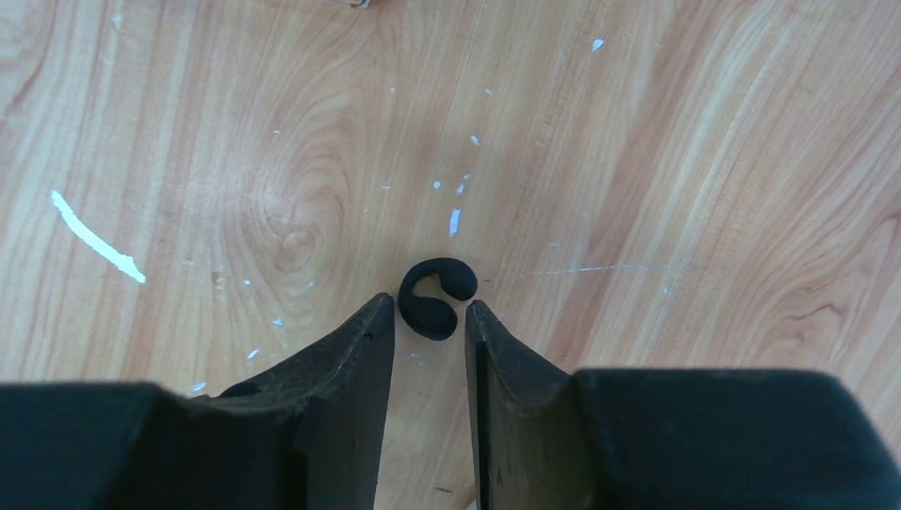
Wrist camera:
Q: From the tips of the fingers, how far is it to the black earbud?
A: approx. 0.005 m
